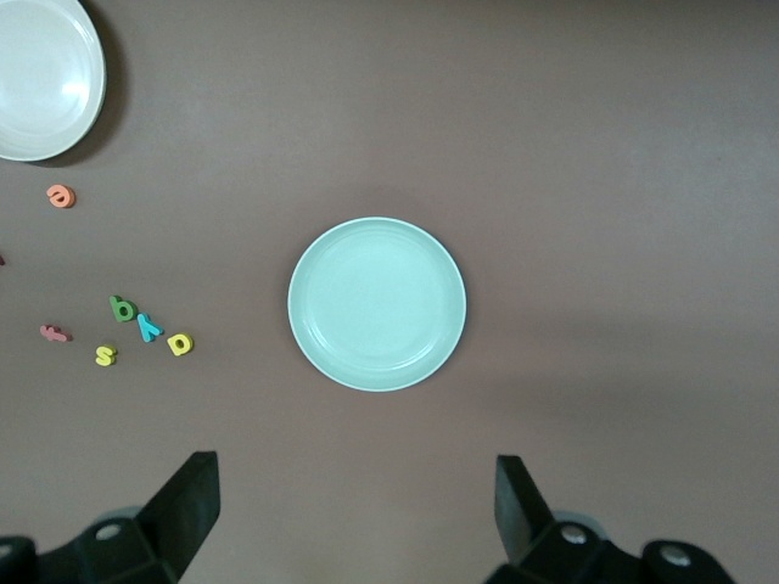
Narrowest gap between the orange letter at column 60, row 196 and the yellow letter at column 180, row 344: 18.9 cm
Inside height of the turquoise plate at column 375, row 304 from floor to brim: 1.9 cm
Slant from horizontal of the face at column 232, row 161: 0 degrees
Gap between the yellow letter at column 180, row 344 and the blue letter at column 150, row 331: 1.2 cm
